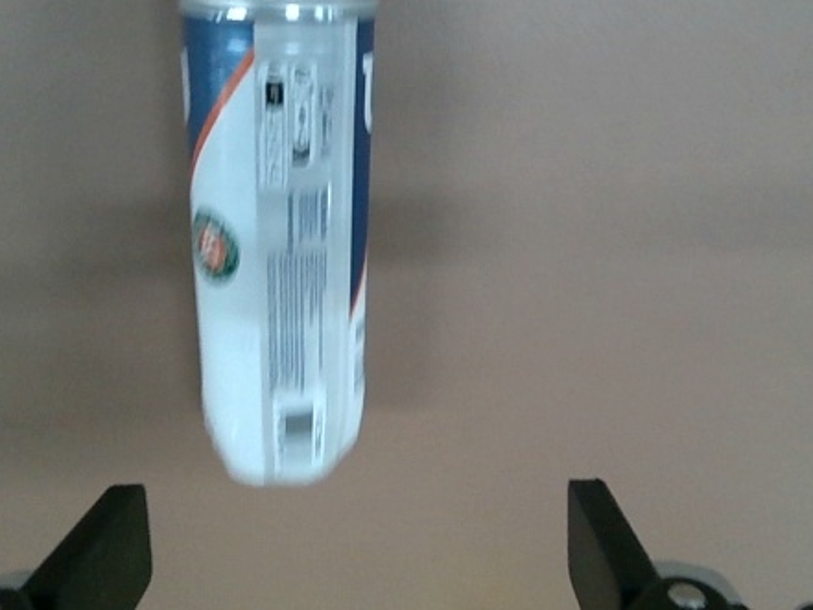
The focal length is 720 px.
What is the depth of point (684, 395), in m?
0.385
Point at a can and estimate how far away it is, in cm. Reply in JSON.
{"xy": [281, 238], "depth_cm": 26.6}
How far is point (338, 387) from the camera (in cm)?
30.1
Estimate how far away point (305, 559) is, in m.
0.422
